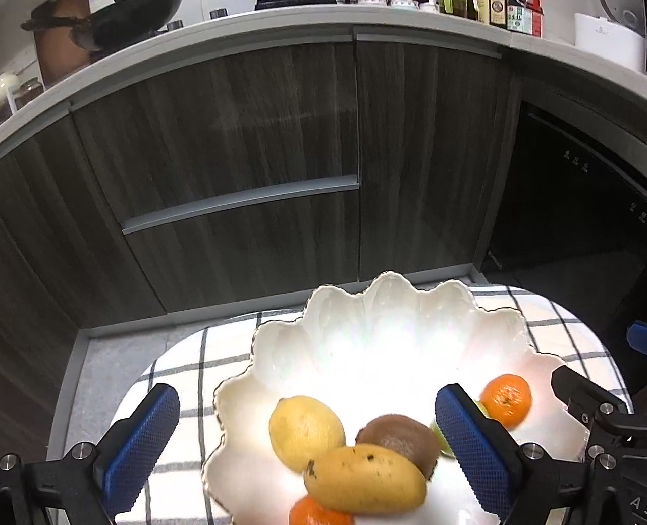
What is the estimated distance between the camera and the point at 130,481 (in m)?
0.06

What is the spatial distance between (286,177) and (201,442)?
1.876 feet

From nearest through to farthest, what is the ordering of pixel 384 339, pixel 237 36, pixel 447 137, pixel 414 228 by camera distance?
1. pixel 384 339
2. pixel 237 36
3. pixel 447 137
4. pixel 414 228

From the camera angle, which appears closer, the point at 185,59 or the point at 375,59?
the point at 185,59

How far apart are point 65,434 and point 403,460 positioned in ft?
3.49

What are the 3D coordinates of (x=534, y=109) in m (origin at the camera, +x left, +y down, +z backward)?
(-0.483, -0.368, -0.528)

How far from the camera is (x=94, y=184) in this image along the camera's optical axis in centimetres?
56.3

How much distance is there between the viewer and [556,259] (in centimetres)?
57.6

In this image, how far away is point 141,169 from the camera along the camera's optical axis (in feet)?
1.91

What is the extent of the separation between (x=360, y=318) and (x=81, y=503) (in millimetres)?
259

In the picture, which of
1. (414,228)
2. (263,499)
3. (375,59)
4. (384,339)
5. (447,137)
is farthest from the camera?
(414,228)

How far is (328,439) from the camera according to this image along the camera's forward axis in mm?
188

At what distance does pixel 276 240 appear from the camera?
0.78 meters

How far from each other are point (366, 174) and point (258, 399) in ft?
1.95

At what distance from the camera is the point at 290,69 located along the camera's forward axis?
20.50 inches

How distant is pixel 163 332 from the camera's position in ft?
3.06

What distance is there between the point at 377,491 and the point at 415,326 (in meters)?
0.17

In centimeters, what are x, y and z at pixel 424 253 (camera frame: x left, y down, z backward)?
(-30.2, -3.0, -90.0)

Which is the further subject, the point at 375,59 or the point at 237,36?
the point at 375,59

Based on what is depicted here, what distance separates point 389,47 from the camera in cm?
51.0

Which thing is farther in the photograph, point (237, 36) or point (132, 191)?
point (132, 191)

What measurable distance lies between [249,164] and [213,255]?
26.6 cm

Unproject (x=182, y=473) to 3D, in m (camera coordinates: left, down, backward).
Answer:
(0.126, 0.186, -0.209)
